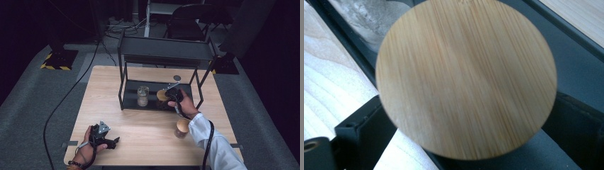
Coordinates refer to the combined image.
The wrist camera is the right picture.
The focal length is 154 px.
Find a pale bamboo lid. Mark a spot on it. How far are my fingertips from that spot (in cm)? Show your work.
Where the fingertips would meet: pixel (465, 94), depth ≈ 11.2 cm
Pale bamboo lid: pixel (467, 80), depth ≈ 5.6 cm
Forward = object depth - fingertip depth = 5.6 - 11.2 = -5.6 cm
Right of the fingertips ≈ -0.4 cm
Down from the fingertips ≈ -0.8 cm
Distance = √(forward² + right² + down²) = √((-5.6)² + (-0.4)² + (-0.8)²) = 5.7 cm
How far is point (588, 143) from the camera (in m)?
0.06
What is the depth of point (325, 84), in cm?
15.4
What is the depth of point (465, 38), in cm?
6.1
